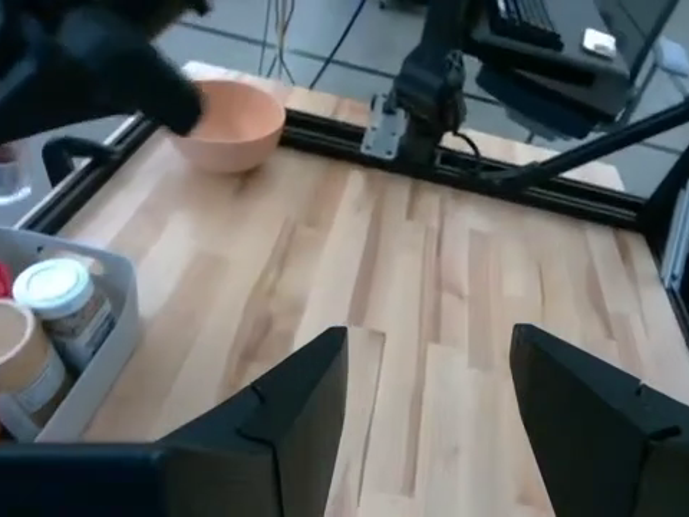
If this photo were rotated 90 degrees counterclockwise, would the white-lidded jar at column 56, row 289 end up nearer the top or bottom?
bottom
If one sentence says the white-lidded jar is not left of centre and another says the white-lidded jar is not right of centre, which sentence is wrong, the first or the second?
the first
